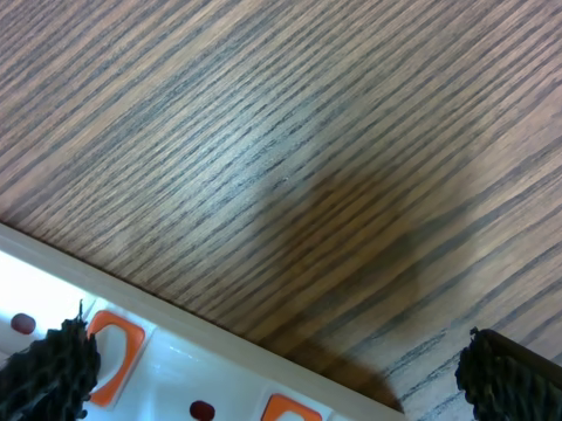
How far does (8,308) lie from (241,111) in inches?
3.42

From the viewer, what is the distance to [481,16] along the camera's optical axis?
0.113m

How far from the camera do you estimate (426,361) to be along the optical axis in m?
0.119

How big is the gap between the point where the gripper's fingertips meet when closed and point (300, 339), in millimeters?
29

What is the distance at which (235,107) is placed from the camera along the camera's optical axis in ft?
0.396

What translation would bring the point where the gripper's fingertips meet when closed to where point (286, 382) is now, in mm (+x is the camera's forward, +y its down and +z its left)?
(12, 14, 0)

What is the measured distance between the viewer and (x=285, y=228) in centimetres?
12.1

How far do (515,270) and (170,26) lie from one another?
13.3 centimetres

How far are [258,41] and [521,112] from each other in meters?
0.084

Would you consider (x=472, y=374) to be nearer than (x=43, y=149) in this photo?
Yes

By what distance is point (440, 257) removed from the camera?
4.63 inches

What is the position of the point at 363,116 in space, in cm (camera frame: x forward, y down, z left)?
(11.7, -2.9, -2.6)

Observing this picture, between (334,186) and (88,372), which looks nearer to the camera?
(88,372)

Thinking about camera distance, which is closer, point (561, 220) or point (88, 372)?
point (88, 372)

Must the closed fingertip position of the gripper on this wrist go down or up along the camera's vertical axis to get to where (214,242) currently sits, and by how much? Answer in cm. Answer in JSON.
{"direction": "up", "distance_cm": 2.4}

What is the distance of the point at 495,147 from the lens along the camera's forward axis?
11.5cm

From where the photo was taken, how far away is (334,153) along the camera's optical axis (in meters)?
0.119

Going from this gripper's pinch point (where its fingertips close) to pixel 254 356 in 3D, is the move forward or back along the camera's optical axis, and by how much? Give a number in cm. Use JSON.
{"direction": "forward", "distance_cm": 2.0}

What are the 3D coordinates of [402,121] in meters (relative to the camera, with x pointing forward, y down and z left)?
(0.117, -0.028, -0.038)

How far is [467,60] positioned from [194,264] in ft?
0.350

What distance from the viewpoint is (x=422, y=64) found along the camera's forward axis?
0.115 m

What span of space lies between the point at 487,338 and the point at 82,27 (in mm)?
149

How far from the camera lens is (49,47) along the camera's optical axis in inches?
4.92

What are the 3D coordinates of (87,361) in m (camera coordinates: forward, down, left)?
(0.090, 0.036, 0.046)

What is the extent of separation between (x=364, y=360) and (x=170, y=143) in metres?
0.094
